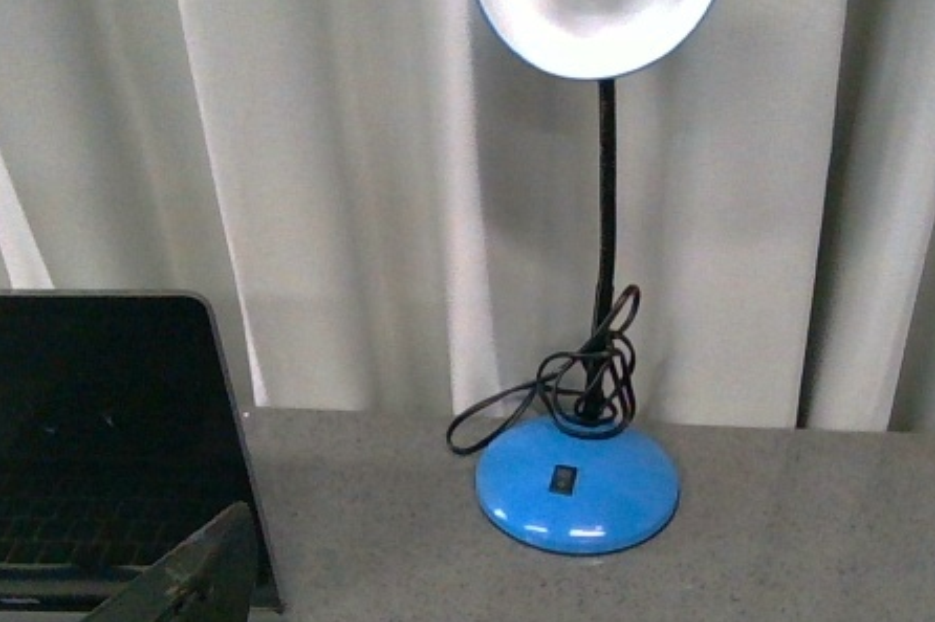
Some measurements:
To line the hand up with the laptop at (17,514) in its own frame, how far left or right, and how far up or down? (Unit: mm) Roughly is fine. 270 mm to the left, 226 mm down
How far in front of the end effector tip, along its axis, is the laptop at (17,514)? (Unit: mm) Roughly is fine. 254 mm
